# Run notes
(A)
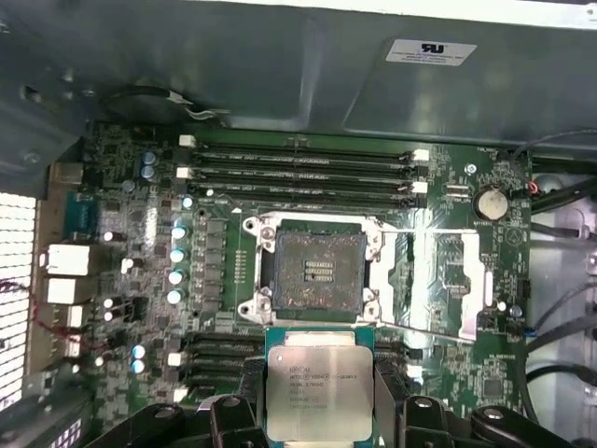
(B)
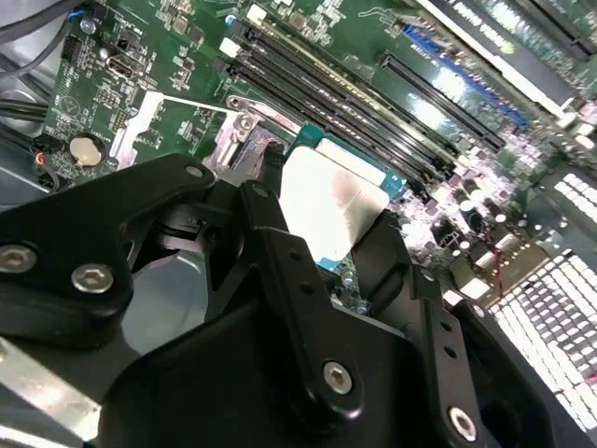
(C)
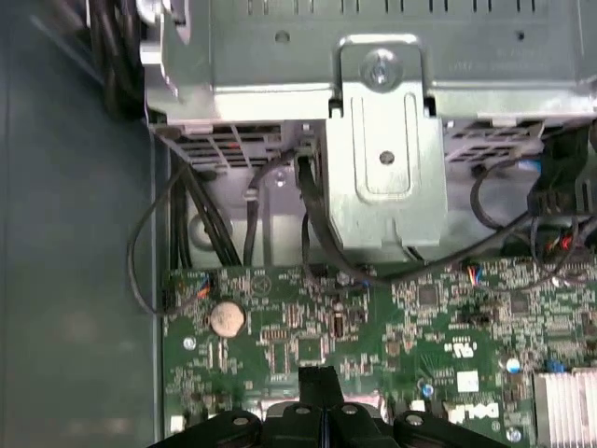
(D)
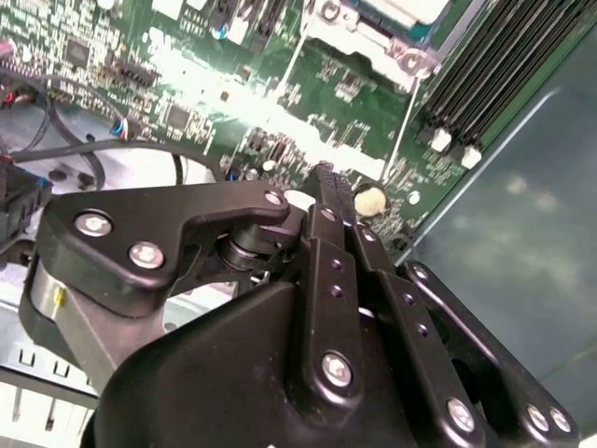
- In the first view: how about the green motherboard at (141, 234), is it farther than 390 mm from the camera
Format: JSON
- {"value": false}
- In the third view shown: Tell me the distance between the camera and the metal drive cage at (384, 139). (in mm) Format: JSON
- {"value_mm": 151}
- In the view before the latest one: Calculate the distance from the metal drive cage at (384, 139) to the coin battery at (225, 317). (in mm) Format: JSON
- {"value_mm": 136}
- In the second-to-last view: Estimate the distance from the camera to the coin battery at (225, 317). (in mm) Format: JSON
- {"value_mm": 218}
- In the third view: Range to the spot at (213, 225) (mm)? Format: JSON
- {"value_mm": 237}
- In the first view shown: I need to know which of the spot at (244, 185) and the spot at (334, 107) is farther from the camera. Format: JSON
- {"value": "spot at (244, 185)"}
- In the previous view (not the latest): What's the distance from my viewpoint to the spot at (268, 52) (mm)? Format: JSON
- {"value_mm": 152}
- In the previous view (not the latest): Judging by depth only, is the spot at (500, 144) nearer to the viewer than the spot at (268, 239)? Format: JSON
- {"value": true}
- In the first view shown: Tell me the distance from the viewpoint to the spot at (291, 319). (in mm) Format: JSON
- {"value_mm": 242}
